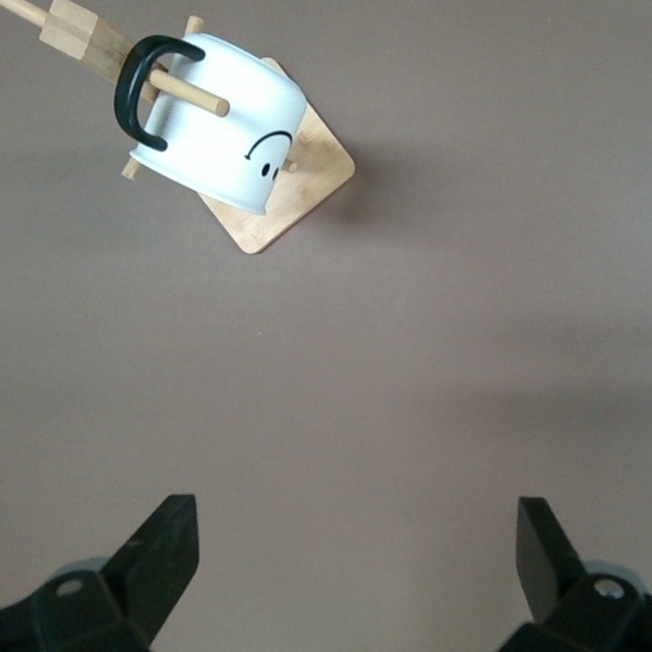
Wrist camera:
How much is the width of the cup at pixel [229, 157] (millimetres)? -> 107 mm
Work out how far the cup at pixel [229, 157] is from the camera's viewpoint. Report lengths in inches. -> 13.1 in
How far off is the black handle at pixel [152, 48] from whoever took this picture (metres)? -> 0.292 m
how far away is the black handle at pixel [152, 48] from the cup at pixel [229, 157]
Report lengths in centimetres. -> 7.0 cm
